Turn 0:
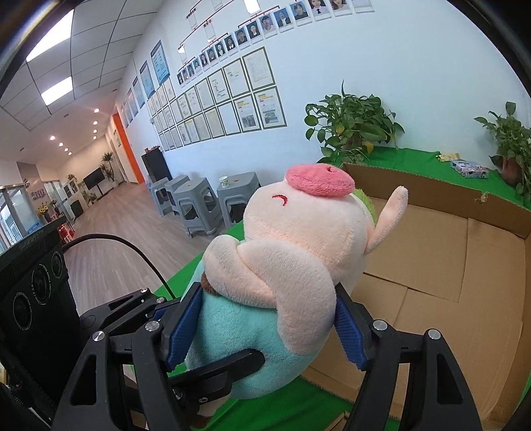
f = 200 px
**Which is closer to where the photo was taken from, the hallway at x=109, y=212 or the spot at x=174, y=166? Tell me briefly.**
That's the spot at x=174, y=166.

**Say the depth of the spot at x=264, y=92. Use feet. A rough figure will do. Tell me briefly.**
Somewhere near 4 feet.

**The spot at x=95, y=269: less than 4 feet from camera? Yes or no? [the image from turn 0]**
No.

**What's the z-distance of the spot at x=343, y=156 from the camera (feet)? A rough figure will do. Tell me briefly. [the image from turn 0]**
About 3 feet from the camera.

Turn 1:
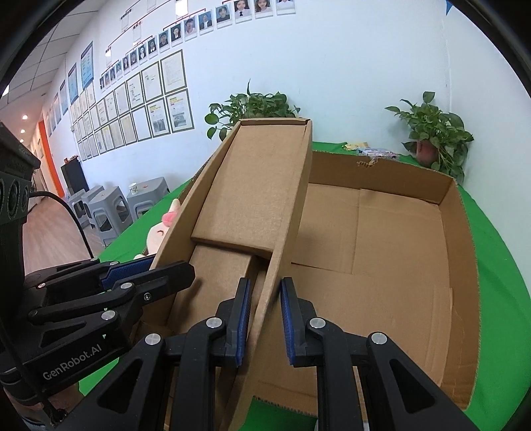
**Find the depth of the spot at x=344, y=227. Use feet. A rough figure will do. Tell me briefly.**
Roughly 1 foot.

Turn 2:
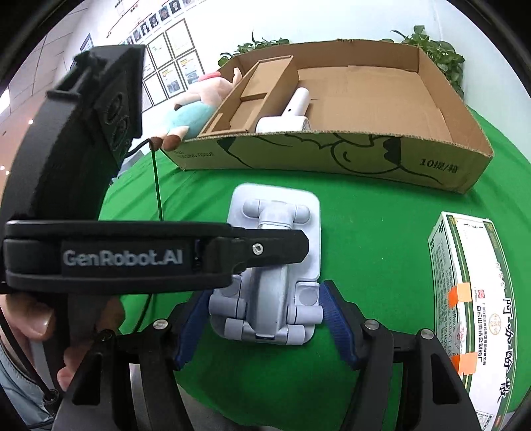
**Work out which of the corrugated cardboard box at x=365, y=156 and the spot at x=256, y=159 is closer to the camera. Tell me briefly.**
Closer: the corrugated cardboard box at x=365, y=156

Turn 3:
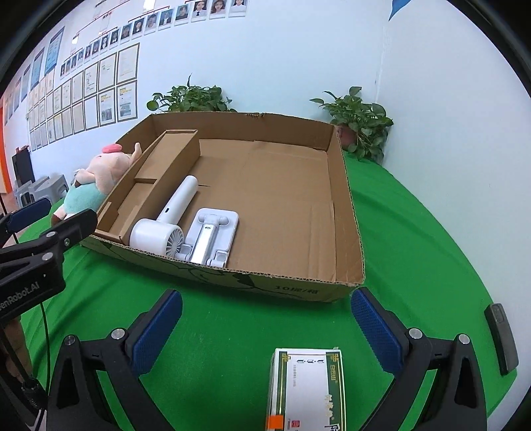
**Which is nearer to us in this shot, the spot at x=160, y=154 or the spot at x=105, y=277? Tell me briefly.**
The spot at x=105, y=277 is closer to the camera.

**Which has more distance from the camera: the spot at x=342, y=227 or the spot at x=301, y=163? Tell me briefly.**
It would be the spot at x=301, y=163.

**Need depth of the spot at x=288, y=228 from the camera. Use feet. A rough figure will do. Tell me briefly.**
Depth: 1 foot.

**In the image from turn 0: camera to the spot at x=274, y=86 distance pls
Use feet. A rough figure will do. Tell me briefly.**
Depth: 4 feet.

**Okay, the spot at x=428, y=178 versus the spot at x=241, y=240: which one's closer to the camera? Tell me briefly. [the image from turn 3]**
The spot at x=241, y=240 is the nearer one.

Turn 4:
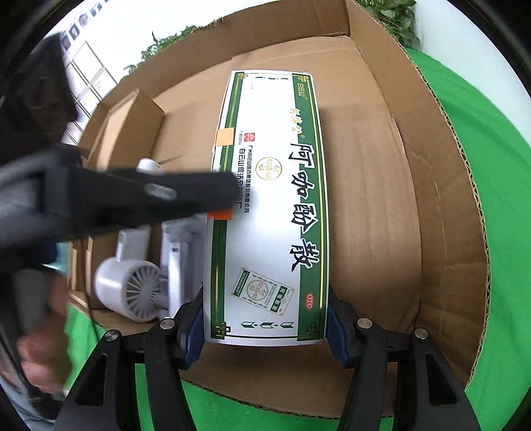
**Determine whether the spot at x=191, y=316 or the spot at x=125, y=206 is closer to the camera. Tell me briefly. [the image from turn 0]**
The spot at x=191, y=316 is nearer.

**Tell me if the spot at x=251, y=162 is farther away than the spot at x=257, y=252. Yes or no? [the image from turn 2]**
Yes.

